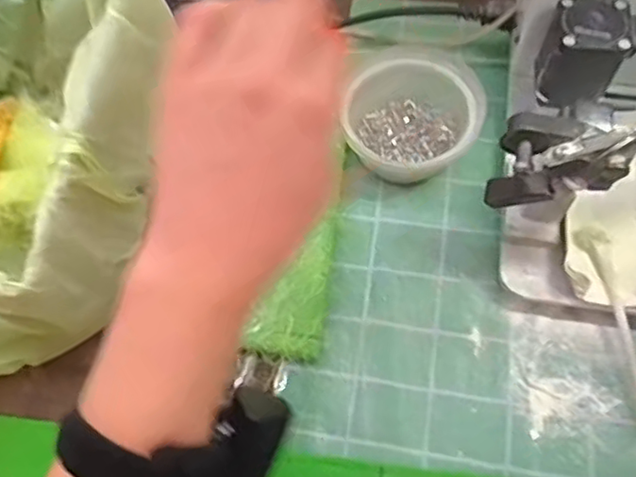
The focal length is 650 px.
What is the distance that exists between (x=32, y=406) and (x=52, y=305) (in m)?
0.08

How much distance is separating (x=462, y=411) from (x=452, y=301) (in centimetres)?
7.1

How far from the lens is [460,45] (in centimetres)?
51.2

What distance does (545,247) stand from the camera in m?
0.42

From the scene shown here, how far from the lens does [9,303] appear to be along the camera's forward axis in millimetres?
360

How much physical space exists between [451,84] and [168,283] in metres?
0.27

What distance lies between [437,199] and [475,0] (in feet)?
0.93

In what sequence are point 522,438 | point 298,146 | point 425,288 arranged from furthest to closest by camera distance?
1. point 425,288
2. point 522,438
3. point 298,146

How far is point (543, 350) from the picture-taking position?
0.42 metres

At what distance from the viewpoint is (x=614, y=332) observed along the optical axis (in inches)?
16.74

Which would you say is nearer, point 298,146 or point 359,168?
point 298,146

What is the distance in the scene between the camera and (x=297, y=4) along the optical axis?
0.941ft

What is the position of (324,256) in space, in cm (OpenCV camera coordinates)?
(0.4, 1.2, 44.2)

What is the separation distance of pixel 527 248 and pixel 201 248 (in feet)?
0.78

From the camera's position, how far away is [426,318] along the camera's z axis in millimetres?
434

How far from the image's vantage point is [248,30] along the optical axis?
285 millimetres

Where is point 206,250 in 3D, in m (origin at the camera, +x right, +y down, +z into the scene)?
(-0.048, 0.005, 0.275)

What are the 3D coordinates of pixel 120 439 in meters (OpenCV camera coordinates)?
(-0.083, 0.084, 0.268)

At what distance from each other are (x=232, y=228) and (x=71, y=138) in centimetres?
16.4

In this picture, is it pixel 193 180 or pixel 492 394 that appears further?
pixel 492 394

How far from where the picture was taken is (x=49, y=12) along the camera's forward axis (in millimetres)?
446

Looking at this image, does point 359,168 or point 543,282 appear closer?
point 543,282

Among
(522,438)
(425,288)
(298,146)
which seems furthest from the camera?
(425,288)
